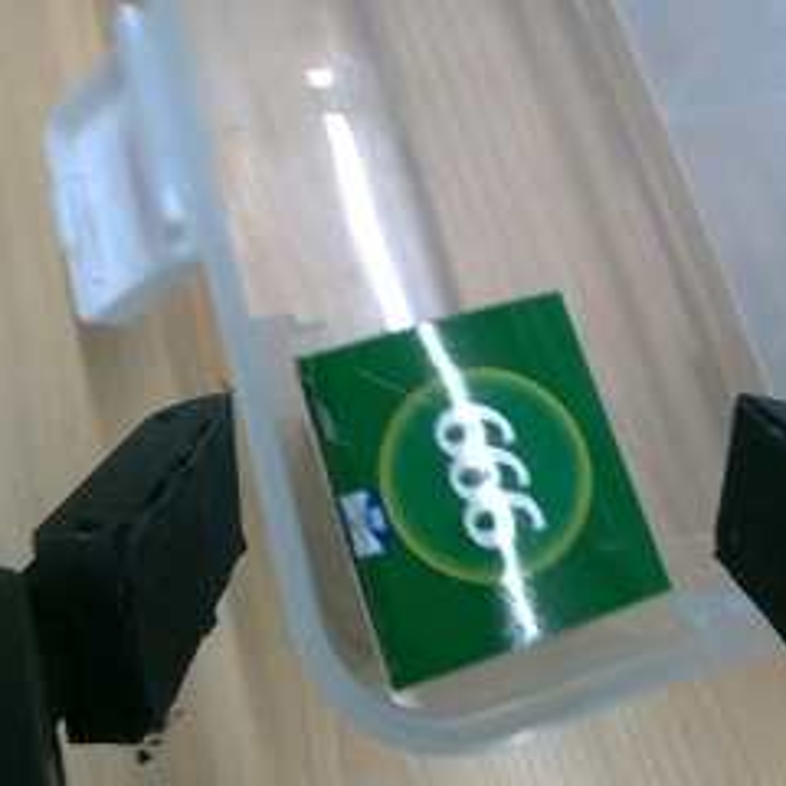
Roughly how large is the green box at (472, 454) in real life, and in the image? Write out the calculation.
Real size ≈ 8.5 cm
Opposite edges: (429, 321), (533, 642)
Size in the image = sqrt((533 - 429)^2 + (642 - 321)^2) = 337 px
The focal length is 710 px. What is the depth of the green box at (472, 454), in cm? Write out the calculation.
Distance from the camera = focal length * real size / size in the image = 710 * 8.5 / 337 = 17.9 cm
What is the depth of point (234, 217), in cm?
27.2
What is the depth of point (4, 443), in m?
0.239
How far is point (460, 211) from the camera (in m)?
0.287
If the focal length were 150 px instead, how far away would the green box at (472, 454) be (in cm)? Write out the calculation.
Distance from the camera = focal length * real size / size in the image = 150 * 8.5 / 337 = 3.8 cm
